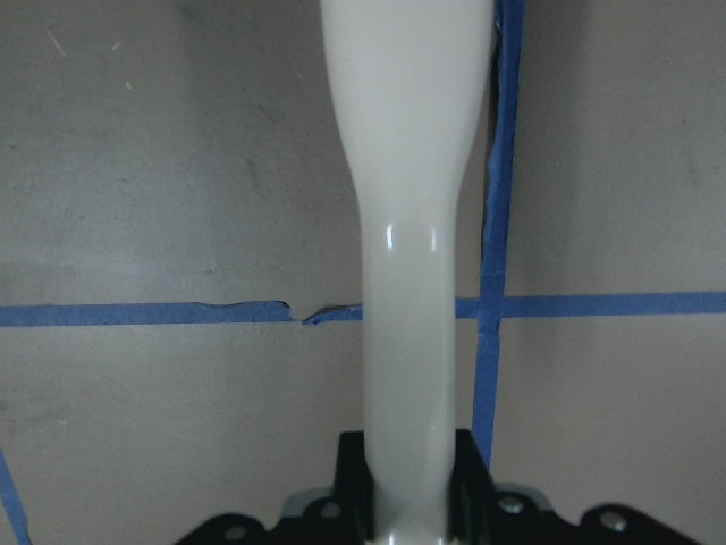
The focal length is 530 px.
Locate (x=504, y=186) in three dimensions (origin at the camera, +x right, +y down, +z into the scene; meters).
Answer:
(0.052, -0.033, 0.197)

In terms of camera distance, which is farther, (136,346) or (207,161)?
(136,346)

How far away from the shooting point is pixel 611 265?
0.209m

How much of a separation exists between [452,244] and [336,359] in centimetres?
10.5

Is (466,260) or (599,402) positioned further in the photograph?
(599,402)

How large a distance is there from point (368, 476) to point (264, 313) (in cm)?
10.3

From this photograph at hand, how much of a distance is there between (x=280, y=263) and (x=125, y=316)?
7.3 centimetres

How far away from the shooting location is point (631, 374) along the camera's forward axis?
229 millimetres

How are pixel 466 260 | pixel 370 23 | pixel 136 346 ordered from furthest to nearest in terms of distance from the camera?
pixel 136 346 → pixel 466 260 → pixel 370 23

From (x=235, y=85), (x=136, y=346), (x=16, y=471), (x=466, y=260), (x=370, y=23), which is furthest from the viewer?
(x=16, y=471)

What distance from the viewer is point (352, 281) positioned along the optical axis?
0.215 meters

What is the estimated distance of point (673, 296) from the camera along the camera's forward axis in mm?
214

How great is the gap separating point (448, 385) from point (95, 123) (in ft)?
0.514

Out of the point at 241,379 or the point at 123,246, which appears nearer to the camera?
the point at 123,246

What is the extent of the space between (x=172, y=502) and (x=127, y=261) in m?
0.131

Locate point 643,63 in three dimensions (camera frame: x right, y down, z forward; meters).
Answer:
(0.096, -0.072, 0.179)

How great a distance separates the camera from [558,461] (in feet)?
0.819

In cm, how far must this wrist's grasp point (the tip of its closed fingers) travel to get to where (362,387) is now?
7.7

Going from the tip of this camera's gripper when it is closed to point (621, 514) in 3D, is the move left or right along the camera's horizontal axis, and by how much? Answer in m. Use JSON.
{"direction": "right", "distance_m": 0.039}

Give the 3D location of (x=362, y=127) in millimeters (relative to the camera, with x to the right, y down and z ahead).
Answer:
(0, -38, 135)

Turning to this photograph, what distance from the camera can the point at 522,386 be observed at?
0.233m

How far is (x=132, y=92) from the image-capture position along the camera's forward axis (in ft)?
0.617

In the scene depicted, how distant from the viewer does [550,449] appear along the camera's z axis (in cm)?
24.7

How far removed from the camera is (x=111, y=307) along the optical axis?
22.3 centimetres

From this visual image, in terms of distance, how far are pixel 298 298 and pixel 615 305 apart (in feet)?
0.428

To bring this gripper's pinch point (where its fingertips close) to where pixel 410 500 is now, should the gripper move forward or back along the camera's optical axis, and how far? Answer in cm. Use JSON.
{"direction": "back", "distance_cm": 1.8}

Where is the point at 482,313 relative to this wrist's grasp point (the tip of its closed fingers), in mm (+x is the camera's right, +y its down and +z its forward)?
(37, -41, 59)
